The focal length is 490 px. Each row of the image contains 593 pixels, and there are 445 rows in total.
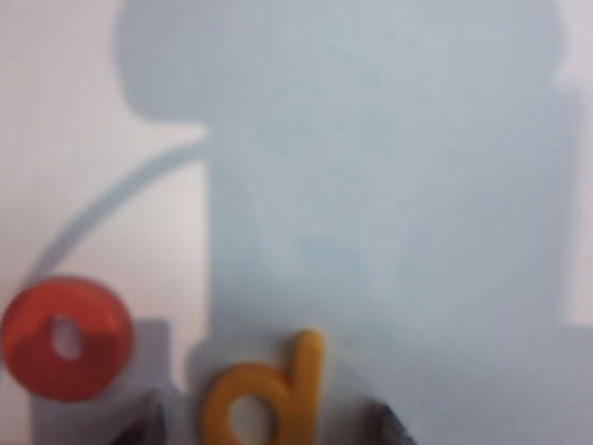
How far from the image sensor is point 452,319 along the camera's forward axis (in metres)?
0.097

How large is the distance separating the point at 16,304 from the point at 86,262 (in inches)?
0.56

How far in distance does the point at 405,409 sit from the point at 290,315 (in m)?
0.031

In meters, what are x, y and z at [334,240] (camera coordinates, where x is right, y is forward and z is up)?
(0.008, 0.096, -0.004)

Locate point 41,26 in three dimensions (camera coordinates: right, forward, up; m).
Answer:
(-0.047, 0.093, 0.036)

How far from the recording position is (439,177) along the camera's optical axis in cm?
9.3

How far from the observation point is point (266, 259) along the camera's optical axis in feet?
0.319

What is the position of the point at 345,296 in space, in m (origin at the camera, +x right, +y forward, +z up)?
(0.010, 0.097, -0.015)

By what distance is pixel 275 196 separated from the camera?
9.5 cm

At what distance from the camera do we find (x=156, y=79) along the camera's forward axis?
9.4cm

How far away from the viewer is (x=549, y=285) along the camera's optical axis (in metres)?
0.094

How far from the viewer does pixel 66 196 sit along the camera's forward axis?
9.8 cm

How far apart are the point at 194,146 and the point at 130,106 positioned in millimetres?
14

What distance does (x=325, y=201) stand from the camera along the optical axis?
0.311 feet

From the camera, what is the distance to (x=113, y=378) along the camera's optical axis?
97mm

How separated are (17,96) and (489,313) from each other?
10.0 centimetres

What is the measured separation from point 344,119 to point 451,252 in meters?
0.033

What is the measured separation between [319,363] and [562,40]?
0.075 meters
